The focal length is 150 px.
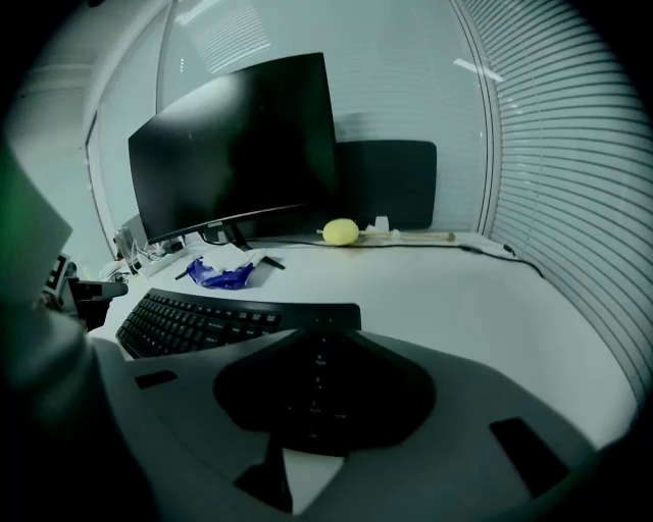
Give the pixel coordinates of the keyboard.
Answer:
[204, 317]

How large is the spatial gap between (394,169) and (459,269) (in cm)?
28.1

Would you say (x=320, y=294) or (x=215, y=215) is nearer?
(x=320, y=294)

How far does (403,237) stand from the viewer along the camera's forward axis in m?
0.389

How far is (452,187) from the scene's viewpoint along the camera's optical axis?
0.382 meters

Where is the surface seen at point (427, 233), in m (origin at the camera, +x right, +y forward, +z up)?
(0.291, 0.404, 0.060)

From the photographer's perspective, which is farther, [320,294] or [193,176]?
[193,176]

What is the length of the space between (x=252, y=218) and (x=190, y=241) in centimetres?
52.3

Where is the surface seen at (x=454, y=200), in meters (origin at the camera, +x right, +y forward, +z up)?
(0.407, 0.396, 0.173)

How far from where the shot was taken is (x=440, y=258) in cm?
29.5

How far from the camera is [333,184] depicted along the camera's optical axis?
12.48 inches

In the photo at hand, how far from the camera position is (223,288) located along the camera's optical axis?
0.268m

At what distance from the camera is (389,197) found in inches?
15.09

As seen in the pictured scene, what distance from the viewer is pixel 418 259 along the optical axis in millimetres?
303

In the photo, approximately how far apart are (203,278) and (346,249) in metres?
0.325

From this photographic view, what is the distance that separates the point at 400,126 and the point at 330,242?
1.277 ft

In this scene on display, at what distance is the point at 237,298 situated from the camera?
251 mm

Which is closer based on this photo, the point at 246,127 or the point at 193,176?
the point at 246,127
